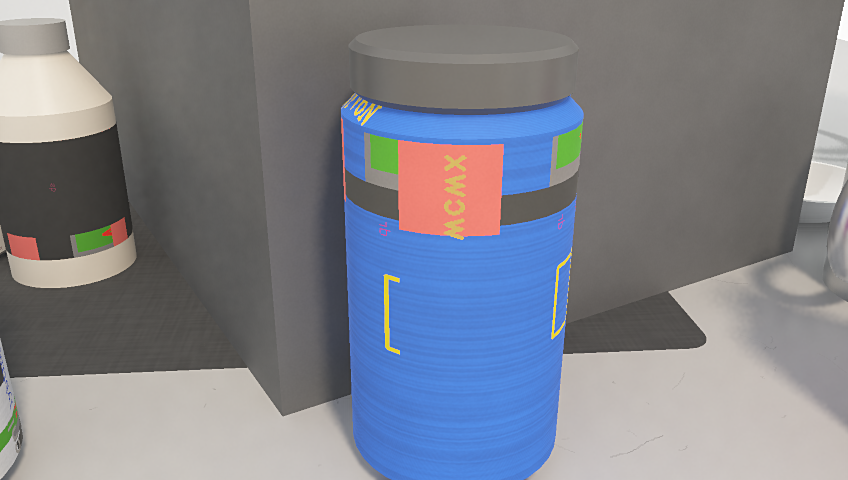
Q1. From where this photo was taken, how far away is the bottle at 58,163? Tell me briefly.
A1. Depth: 13.8 inches.

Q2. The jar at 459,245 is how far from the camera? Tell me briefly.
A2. Looks like 7.8 inches.

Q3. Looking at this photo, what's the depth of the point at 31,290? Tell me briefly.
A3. Looks like 14.6 inches.

